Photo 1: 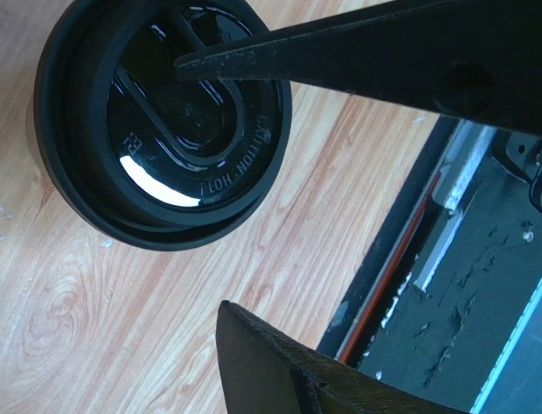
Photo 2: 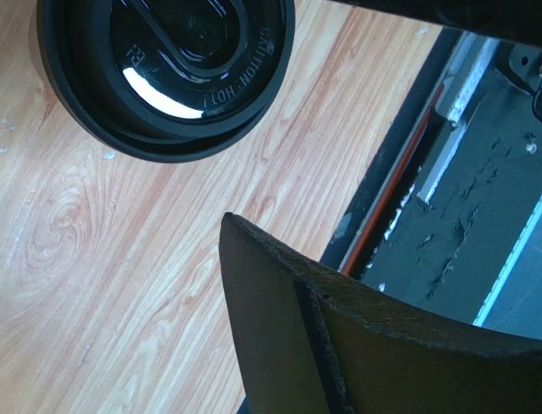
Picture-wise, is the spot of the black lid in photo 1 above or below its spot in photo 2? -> below
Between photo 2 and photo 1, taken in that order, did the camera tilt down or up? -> up
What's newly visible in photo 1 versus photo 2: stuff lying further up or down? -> up
